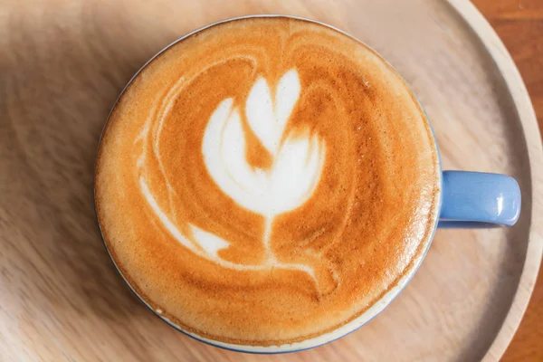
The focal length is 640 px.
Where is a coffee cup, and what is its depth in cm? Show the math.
Location: (276, 185)
Opposite edges: (99, 175), (519, 200)
Size in the image = √((519 - 99)² + (200 - 175)²) = 421 px
Actual size ≈ 11.7 cm
Depth = focal length · actual size / size in the image = 640 · 11.7 / 421 = 17.8 cm
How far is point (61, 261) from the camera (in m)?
0.203
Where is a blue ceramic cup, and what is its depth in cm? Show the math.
Location: (455, 211)
Opposite edges: (192, 336), (512, 178)
Size in the image = √((512 - 192)² + (336 - 178)²) = 357 px
Actual size ≈ 9.8 cm
Depth = focal length · actual size / size in the image = 640 · 9.8 / 357 = 17.6 cm
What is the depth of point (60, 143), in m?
0.208
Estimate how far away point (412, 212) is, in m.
0.174
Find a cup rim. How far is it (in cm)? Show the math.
Location: (335, 331)
Opposite edges: (199, 27), (335, 339)
Size in the image = √((335 - 199)² + (339 - 27)²) = 340 px
Actual size ≈ 9.1 cm
Depth = focal length · actual size / size in the image = 640 · 9.1 / 340 = 17.1 cm
